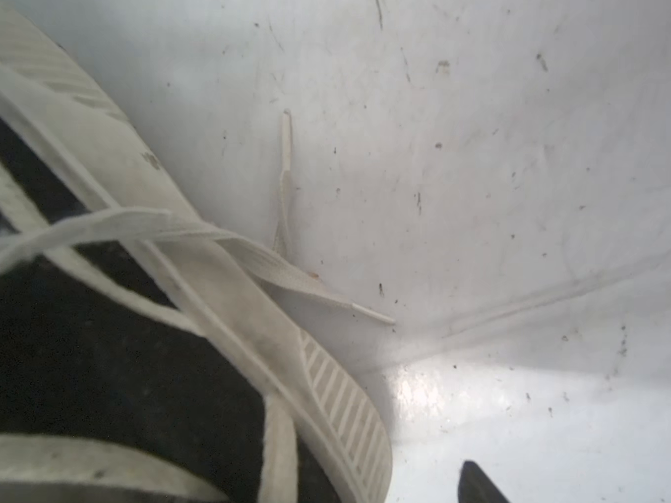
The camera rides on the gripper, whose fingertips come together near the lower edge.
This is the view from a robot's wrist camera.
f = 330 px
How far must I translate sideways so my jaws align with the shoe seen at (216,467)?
left 1.2 inches
